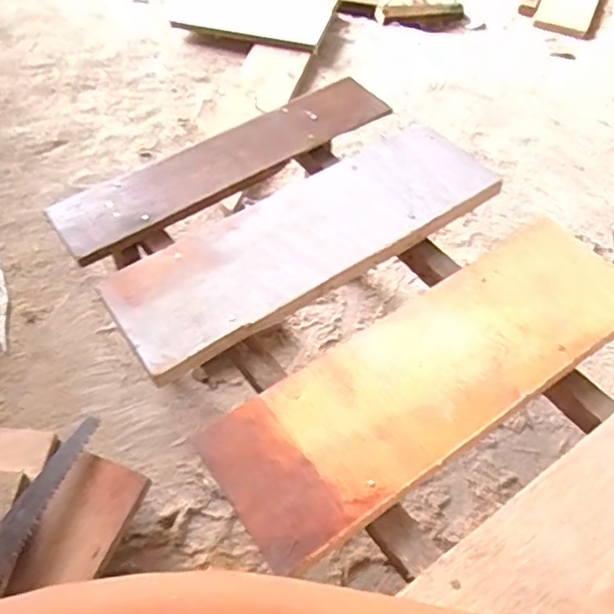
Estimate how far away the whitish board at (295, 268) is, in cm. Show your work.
Edges: (124, 337), (473, 158)
True span ≈ 34.3 cm
Span in the image = √((473 − 124)² + (337 − 158)²) = 392 px
Focal length ≈ 610 px
Distance = focal length × true span ÷ span in the image = 610 × 34.3 ÷ 392 = 53.4 cm
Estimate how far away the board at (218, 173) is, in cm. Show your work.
Edges: (65, 245), (382, 100)
True span ≈ 34.8 cm
Span in the image = √((382 − 65)² + (245 − 100)²) = 349 px
Distance = focal length × true span ÷ span in the image = 610 × 34.8 ÷ 349 = 60.8 cm
